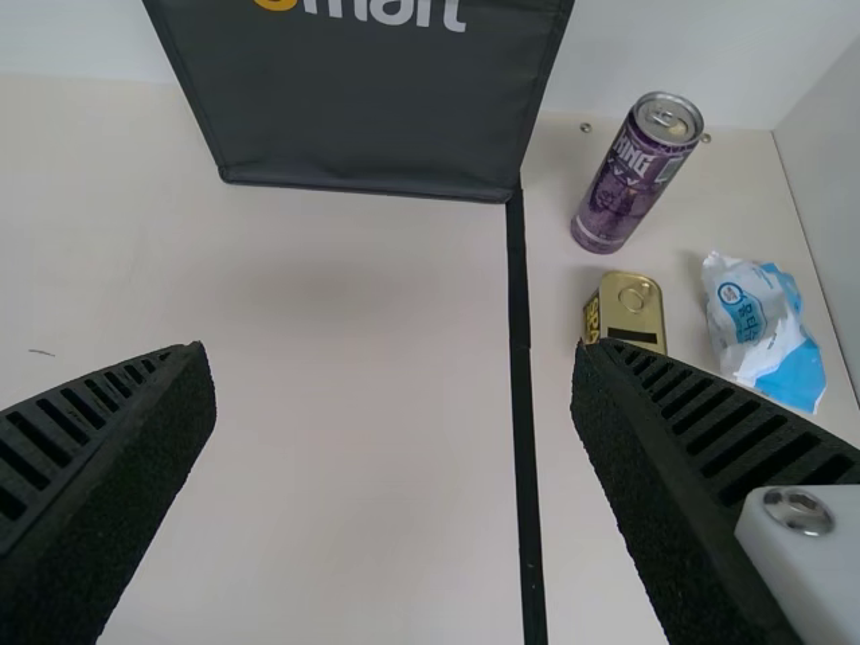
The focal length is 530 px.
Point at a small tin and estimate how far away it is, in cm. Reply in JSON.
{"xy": [625, 308], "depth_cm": 44.8}
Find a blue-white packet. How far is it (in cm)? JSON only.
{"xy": [766, 350], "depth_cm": 42.2}
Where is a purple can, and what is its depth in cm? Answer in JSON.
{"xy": [661, 131], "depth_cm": 39.3}
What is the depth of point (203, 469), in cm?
40.9
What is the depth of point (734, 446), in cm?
7.6
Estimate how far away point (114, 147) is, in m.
0.54
